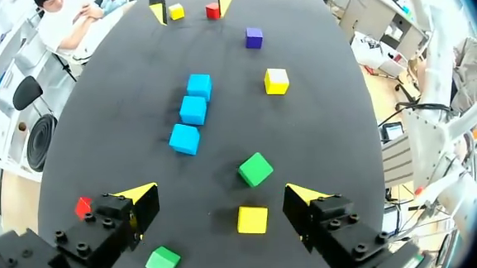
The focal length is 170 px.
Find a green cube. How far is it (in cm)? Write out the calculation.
Position in the image: (255, 169)
Opposite edges: (245, 179), (266, 160)
Size in the image = √((266 − 245)² + (179 − 160)²) = 28 px
Actual size ≈ 3.3 cm
Depth = focal length × actual size ÷ size in the image = 170 × 3.3 ÷ 28 = 20.0 cm
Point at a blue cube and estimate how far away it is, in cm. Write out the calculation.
Position in the image: (200, 83)
Opposite edges: (188, 85), (211, 88)
Size in the image = √((211 − 188)² + (88 − 85)²) = 23 px
Actual size ≈ 3.4 cm
Depth = focal length × actual size ÷ size in the image = 170 × 3.4 ÷ 23 = 25.1 cm
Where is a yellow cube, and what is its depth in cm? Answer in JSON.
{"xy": [251, 218], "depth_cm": 17.2}
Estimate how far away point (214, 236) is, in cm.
18.9
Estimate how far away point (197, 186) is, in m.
0.22
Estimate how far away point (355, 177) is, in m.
0.21
